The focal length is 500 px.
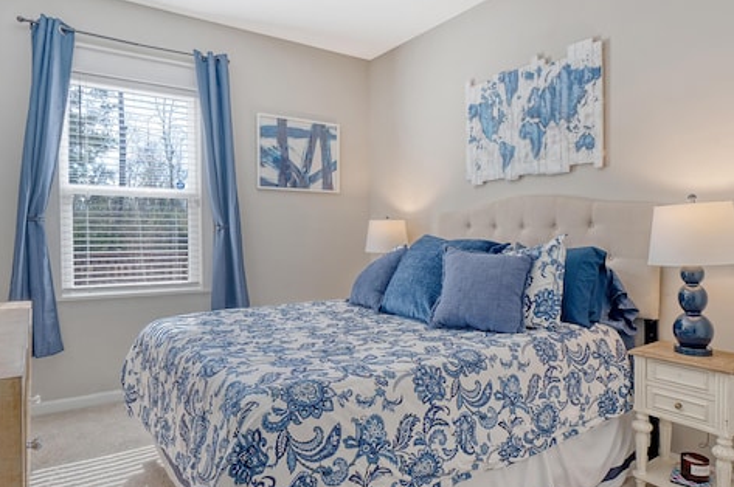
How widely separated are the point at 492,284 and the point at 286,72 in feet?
9.07

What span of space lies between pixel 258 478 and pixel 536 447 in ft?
3.58

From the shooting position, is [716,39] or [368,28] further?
[368,28]

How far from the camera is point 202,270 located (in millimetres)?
3795

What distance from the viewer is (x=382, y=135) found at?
14.5 ft

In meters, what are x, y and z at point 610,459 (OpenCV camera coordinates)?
(1.08, 0.96, 2.19)

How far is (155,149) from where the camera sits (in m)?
3.63

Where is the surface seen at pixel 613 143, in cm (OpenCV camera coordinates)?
(133, -54, 264)

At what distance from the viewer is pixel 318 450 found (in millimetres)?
1381

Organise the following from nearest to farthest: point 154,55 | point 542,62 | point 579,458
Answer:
point 579,458 → point 542,62 → point 154,55

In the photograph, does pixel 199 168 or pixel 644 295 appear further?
pixel 199 168

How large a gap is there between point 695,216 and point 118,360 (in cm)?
348

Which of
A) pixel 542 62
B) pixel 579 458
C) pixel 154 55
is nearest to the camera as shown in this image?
pixel 579 458

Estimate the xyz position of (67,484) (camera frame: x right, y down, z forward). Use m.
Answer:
(-1.35, 1.09, 2.33)

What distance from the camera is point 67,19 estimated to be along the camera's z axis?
3.29 meters

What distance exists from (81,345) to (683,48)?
3.88 metres

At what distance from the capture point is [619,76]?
2595mm

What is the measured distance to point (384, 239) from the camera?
390cm

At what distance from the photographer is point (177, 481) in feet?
6.76

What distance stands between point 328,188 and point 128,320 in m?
1.85

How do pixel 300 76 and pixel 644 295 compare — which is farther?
pixel 300 76

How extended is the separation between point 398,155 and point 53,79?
2.46 m

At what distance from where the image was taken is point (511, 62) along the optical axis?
3.18 meters
